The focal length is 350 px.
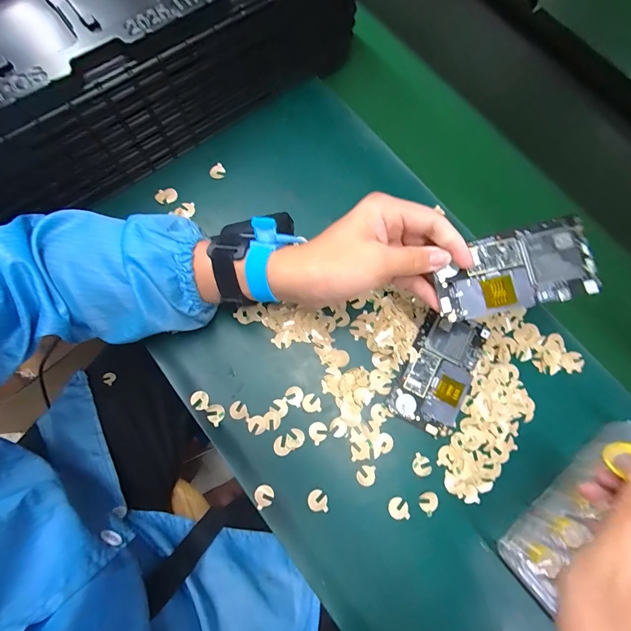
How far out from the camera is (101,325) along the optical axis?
1.090ft

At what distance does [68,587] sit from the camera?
0.237 meters

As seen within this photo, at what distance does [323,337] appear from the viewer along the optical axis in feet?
1.184

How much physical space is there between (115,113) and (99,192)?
0.304ft

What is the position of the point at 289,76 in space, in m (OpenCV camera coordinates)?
(-0.032, -0.298, 0.432)

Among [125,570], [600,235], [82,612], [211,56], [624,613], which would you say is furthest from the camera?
[600,235]

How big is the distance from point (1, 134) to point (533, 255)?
0.447 m

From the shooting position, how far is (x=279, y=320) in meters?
0.365

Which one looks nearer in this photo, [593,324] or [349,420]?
[349,420]

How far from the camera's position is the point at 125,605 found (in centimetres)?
28.1

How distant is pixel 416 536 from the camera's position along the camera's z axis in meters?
0.320

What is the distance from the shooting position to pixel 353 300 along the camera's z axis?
1.212 ft

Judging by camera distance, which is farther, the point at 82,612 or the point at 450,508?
the point at 450,508

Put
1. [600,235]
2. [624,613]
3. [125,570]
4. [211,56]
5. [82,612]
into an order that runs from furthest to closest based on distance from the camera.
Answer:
[600,235], [211,56], [125,570], [82,612], [624,613]

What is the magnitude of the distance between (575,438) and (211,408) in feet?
1.179

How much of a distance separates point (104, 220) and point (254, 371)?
20.0 centimetres

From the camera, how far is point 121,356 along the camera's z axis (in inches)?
22.23

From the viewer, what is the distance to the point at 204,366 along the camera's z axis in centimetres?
35.5

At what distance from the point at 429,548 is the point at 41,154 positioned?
0.509 m

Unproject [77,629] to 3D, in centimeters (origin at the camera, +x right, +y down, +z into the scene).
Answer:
(-15.3, 20.2, 22.3)

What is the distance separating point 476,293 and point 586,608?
0.199 m

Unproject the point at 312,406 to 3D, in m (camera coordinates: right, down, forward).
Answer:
(-0.003, 0.090, 0.344)

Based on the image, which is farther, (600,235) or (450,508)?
(600,235)
